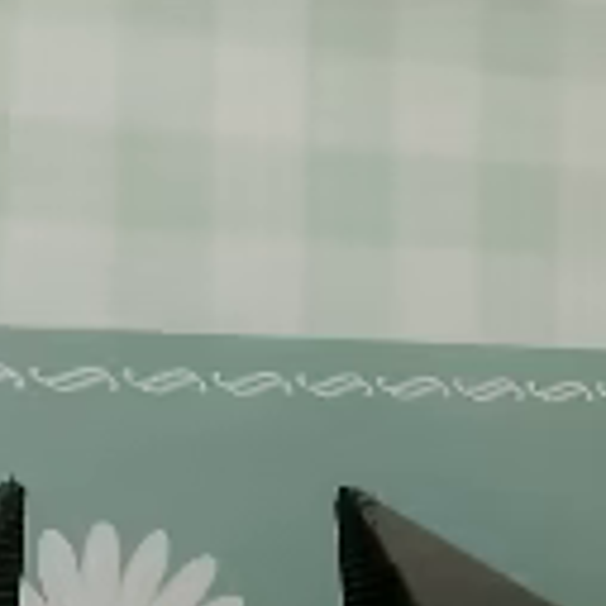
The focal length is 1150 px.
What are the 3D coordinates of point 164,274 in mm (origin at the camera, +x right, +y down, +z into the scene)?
(-51, -11, 420)

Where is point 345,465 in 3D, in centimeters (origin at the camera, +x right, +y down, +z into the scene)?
(1.6, 6.2, 44.2)

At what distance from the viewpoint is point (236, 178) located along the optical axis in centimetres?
43.6

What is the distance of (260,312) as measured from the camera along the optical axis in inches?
17.08

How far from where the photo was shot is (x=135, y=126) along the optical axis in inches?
16.63

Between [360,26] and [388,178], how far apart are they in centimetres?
6.2

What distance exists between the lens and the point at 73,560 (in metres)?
0.39

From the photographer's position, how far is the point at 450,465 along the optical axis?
0.46 meters

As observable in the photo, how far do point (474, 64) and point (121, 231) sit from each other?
0.556ft

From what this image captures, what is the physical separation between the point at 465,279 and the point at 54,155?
172 mm

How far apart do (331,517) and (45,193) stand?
16.2 centimetres

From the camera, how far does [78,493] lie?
0.40m

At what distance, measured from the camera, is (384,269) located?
457mm

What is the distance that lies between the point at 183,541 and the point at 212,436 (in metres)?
0.04

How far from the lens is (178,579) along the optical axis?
0.41 m

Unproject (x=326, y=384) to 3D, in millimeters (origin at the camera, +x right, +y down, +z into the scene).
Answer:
(9, 31, 442)

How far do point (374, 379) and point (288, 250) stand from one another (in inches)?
2.39

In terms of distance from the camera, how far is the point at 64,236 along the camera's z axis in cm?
40.6
